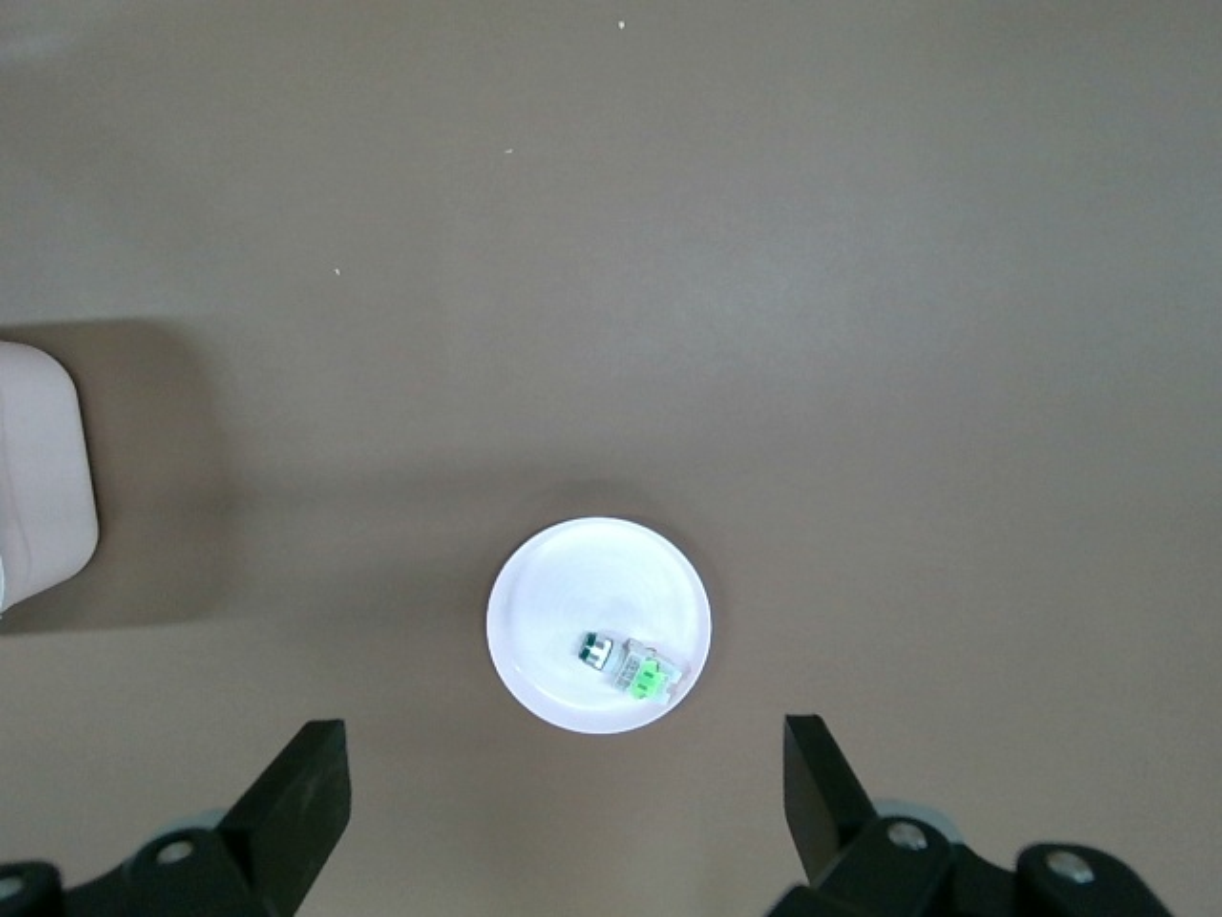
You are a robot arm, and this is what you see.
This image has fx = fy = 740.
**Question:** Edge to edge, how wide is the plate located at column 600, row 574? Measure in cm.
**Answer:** 18.1 centimetres.

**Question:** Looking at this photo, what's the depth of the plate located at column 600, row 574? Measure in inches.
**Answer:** 23.8 inches.

